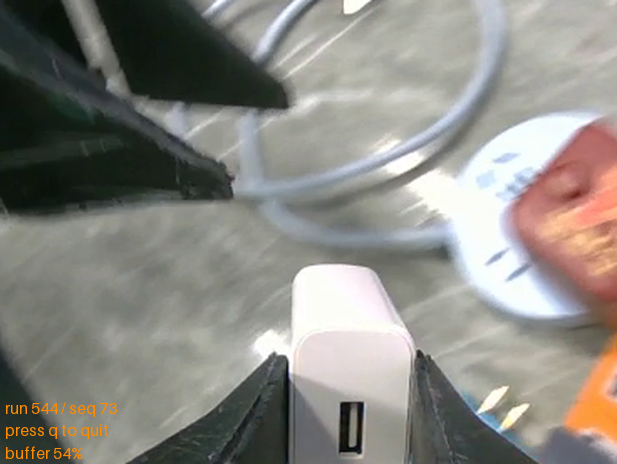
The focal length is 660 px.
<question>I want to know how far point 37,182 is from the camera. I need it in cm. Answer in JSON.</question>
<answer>{"answer_cm": 24.0}</answer>
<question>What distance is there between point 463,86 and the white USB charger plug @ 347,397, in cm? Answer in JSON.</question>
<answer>{"answer_cm": 28.0}</answer>
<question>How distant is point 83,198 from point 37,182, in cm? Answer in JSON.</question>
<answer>{"answer_cm": 1.6}</answer>
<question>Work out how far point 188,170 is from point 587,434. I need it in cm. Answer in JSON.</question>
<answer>{"answer_cm": 19.3}</answer>
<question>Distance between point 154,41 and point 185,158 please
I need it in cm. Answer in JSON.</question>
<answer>{"answer_cm": 7.3}</answer>
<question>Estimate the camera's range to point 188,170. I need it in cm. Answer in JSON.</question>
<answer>{"answer_cm": 22.2}</answer>
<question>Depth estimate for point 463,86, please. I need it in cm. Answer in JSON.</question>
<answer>{"answer_cm": 37.6}</answer>
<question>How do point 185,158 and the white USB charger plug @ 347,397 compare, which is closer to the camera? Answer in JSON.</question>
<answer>{"answer": "white USB charger plug @ 347,397"}</answer>
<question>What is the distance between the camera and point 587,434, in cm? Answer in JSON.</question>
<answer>{"answer_cm": 26.3}</answer>
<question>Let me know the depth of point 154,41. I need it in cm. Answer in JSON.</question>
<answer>{"answer_cm": 26.9}</answer>
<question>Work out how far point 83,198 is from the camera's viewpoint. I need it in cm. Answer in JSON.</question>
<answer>{"answer_cm": 24.1}</answer>
